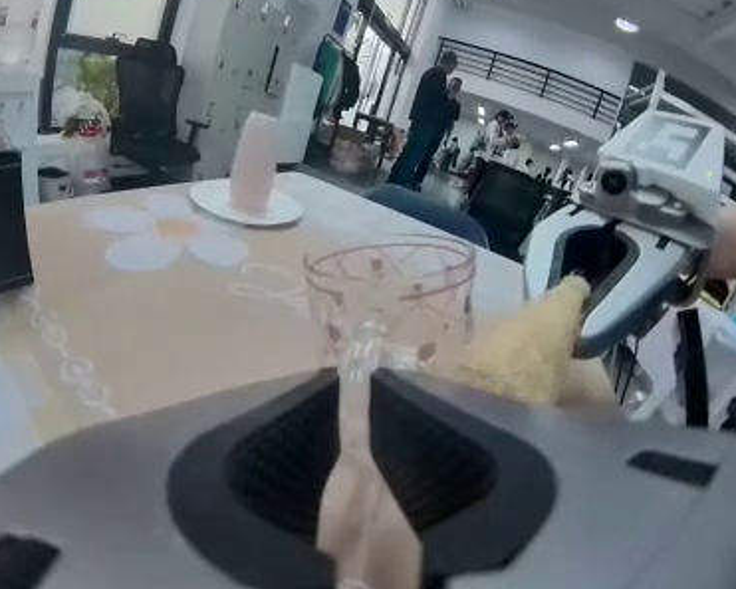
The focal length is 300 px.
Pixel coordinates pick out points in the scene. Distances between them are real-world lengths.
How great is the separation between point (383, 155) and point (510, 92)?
2.23 m

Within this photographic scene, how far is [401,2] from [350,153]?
3.08m

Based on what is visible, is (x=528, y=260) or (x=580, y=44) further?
(x=580, y=44)

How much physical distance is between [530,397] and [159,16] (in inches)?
114.37

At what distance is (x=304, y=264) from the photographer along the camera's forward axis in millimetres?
300

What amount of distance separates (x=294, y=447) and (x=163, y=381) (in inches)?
4.46

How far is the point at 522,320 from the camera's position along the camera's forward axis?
0.381 feet

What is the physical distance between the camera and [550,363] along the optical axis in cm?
11.4

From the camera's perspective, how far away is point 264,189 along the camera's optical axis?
36.2 cm

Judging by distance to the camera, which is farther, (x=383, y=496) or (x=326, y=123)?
(x=326, y=123)

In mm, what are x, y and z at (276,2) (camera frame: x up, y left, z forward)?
(2185, 697, 1525)

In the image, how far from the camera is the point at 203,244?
270 millimetres

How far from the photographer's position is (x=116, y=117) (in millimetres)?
1247

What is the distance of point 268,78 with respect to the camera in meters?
1.93

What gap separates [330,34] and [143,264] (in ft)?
12.12

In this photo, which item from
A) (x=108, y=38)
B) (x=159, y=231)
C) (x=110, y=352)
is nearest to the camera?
(x=110, y=352)

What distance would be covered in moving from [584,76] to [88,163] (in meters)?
5.68

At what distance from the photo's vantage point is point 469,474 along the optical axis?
66 millimetres

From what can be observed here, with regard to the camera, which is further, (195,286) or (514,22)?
(514,22)

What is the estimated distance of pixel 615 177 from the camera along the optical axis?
0.16 metres

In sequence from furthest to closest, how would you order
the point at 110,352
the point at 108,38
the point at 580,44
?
the point at 580,44 > the point at 108,38 > the point at 110,352

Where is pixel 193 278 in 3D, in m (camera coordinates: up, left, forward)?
(0.008, 0.144, 0.227)

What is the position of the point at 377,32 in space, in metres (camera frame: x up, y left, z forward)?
(3.722, -0.190, 3.246)
